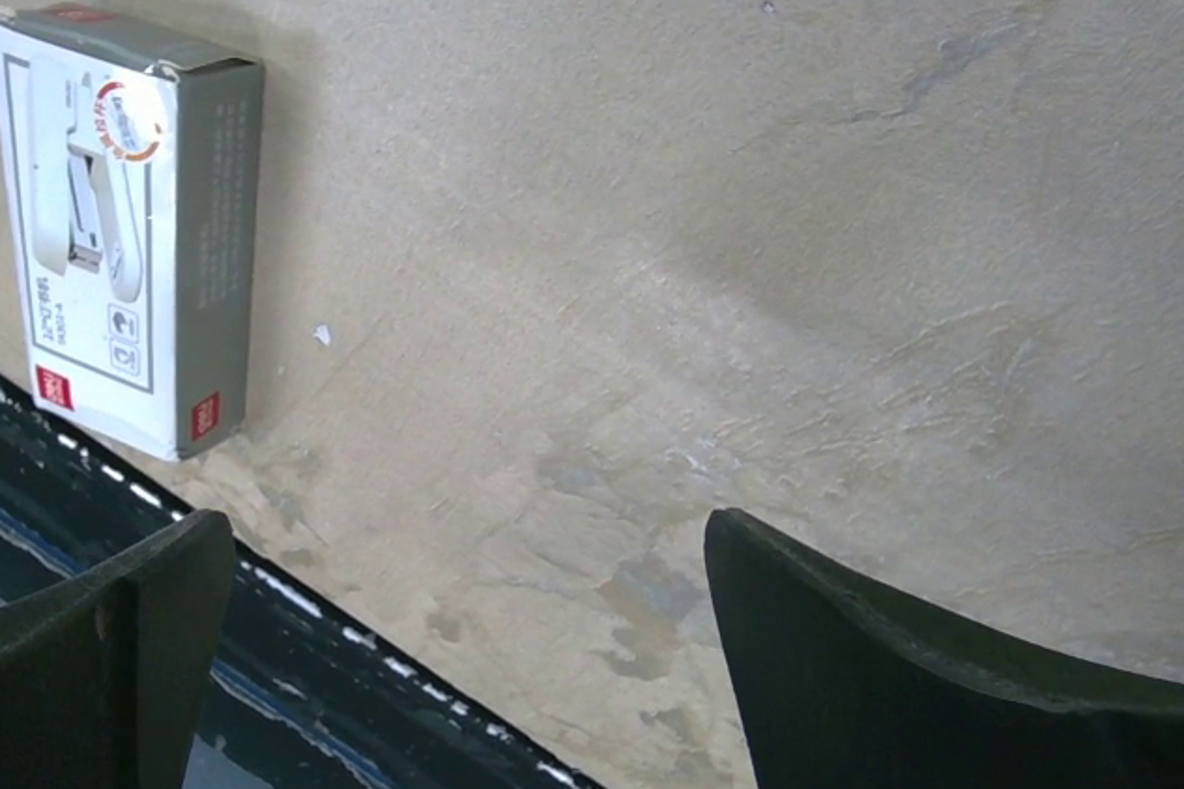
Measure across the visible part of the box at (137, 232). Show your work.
Actual span ≈ 6.1 cm
Edge pixels: (12, 227), (253, 238)
Apparent span = √((253 − 12)² + (238 − 227)²) = 241 px
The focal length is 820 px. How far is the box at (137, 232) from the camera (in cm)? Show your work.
Distance = focal length × actual span ÷ apparent span = 820 × 6.1 ÷ 241 = 20.8 cm
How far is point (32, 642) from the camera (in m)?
0.085
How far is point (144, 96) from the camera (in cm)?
17.9
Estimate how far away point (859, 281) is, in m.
0.178
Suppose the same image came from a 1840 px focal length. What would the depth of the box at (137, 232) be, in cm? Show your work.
Distance = focal length × actual span ÷ apparent span = 1840 × 6.1 ÷ 241 = 46.6 cm
